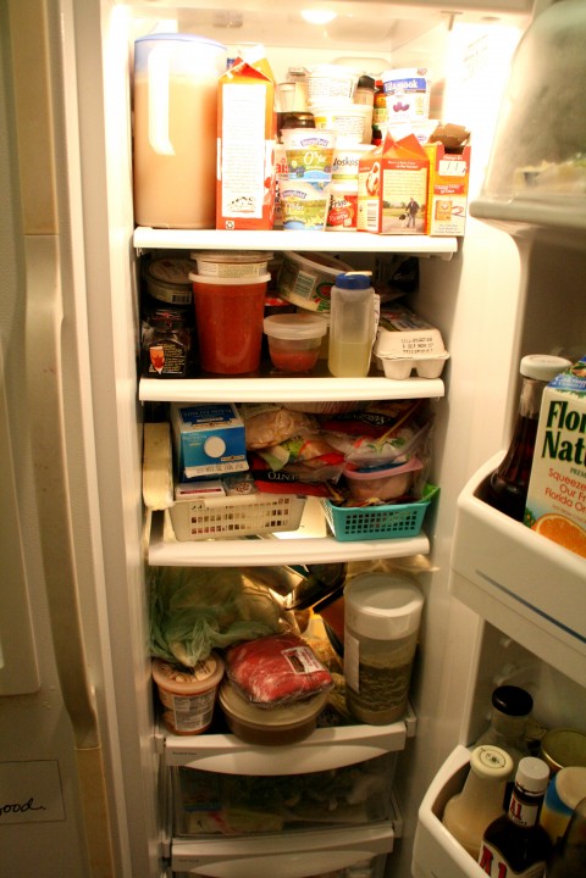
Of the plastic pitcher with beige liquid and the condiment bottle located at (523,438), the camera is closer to the condiment bottle.
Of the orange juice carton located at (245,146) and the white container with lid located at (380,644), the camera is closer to the orange juice carton.
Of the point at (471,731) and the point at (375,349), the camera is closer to the point at (471,731).
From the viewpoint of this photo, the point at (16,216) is 0.960m away.
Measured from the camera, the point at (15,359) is 0.982m away.
